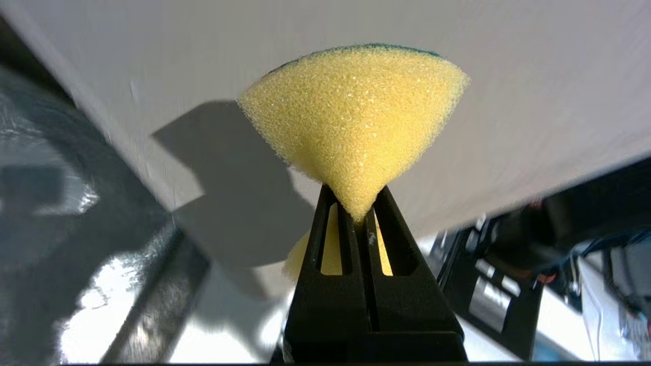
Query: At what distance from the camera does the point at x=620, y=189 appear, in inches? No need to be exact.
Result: Approximately 14 in.
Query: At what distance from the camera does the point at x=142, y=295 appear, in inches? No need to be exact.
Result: Approximately 13 in.
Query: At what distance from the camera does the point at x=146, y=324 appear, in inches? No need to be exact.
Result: Approximately 12 in.
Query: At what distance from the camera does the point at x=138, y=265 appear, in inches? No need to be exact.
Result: Approximately 13 in.
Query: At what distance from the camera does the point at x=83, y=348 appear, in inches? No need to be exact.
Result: Approximately 11 in.
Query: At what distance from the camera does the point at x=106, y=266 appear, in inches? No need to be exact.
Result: Approximately 13 in.
